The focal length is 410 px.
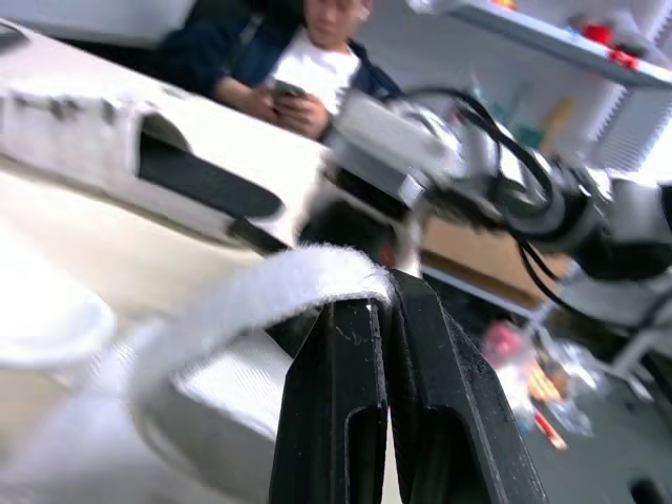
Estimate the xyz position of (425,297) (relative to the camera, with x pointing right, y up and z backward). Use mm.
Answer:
(16, -8, -75)

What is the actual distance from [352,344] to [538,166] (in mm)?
245

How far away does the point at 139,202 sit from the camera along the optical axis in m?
0.32

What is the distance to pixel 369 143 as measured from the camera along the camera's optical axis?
157 millimetres

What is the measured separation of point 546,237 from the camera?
30.1 centimetres

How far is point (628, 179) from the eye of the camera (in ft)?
0.95

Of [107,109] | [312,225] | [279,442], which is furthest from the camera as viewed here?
[107,109]

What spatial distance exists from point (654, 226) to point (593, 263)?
4.6 centimetres

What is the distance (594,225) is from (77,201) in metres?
0.38

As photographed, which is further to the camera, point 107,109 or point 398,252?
point 107,109

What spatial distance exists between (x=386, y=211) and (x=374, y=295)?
12.6cm

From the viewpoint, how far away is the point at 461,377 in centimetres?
6.2

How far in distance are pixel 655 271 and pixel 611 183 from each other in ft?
0.23

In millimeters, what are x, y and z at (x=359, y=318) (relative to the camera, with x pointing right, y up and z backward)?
(4, -11, -69)

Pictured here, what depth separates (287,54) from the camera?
42.18 inches

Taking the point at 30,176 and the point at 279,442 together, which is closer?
the point at 279,442

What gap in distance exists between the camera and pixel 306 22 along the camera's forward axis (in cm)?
109.1

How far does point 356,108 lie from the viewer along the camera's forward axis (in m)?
0.16

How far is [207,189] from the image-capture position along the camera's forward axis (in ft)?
1.09

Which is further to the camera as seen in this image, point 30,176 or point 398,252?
point 30,176

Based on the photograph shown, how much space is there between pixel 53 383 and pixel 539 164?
288 millimetres

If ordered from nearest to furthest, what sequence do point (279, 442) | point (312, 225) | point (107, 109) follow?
point (279, 442)
point (312, 225)
point (107, 109)

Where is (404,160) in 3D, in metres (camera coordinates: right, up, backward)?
(0.025, 0.034, -0.154)
